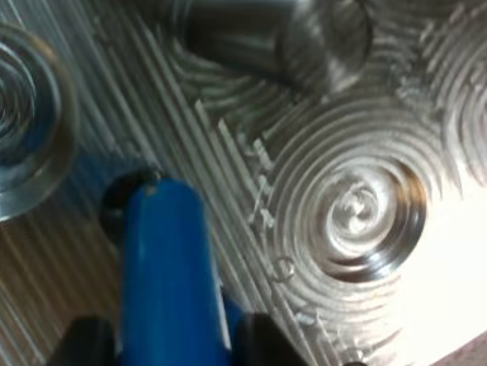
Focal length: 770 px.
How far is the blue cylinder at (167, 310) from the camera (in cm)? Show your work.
True size ~ 1.4 cm
Opposite edges: (122, 310), (222, 310)
Size in the image = 222 - 122 = 100 px
Depth = focal length * true size / size in the image = 770 * 1.4 / 100 = 10.8 cm
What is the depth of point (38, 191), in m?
0.16
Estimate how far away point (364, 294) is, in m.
0.18
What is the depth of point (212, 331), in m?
0.10
